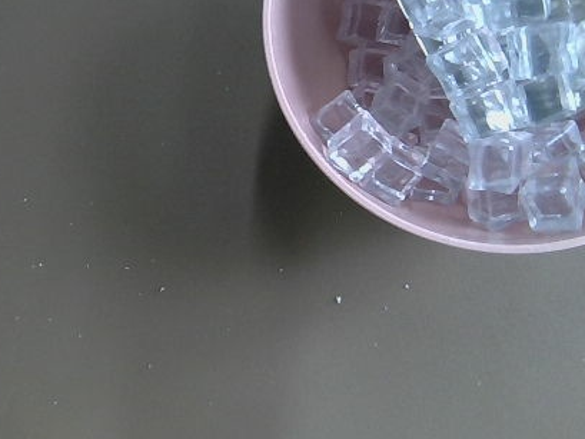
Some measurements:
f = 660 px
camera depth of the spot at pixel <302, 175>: 375 millimeters
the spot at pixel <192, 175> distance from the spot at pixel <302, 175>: 63 millimeters
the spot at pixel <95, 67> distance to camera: 381 millimeters
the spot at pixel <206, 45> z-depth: 380 millimeters
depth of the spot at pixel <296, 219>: 373 millimeters
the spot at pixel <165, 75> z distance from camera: 380 millimeters
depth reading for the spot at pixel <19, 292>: 376 millimeters
